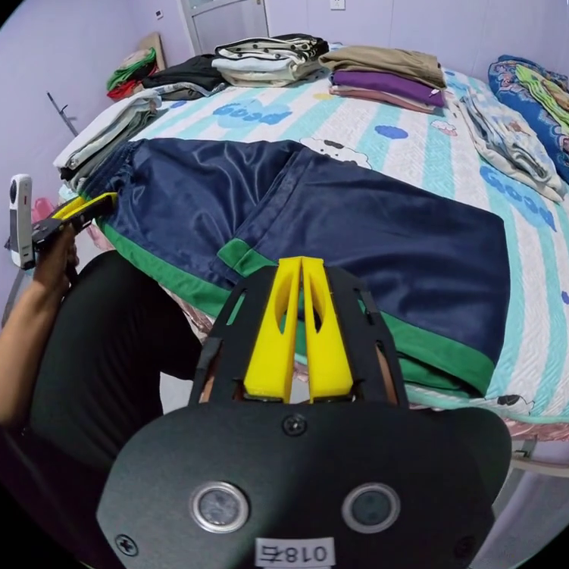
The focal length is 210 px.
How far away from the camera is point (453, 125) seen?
0.409 m

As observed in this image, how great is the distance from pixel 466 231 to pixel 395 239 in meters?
0.129

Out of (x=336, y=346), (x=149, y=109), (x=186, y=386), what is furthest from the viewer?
(x=186, y=386)

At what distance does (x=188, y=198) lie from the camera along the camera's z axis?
0.346 m

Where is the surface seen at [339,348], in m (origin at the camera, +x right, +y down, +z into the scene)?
(0.019, 0.023, 0.072)

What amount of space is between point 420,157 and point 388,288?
14.32 inches

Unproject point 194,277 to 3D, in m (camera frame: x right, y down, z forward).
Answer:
(-0.139, -0.009, 0.315)

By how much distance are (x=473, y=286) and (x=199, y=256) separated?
0.405m

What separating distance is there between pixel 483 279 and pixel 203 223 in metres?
0.436

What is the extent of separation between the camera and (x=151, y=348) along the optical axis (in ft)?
1.298

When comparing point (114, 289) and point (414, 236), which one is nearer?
point (414, 236)

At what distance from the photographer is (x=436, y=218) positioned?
0.263 metres

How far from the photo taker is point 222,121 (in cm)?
51.0

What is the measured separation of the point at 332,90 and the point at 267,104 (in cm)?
22.9

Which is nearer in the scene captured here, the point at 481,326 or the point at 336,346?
the point at 336,346

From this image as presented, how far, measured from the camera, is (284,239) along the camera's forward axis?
0.285 m

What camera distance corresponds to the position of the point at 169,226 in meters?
0.345

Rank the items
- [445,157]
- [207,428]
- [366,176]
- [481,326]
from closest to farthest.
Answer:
1. [207,428]
2. [481,326]
3. [366,176]
4. [445,157]

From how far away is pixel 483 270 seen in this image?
0.221 metres

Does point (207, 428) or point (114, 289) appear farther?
point (114, 289)

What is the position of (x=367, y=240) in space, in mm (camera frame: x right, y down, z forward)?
(111, -58, 268)

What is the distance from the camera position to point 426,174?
1.140ft
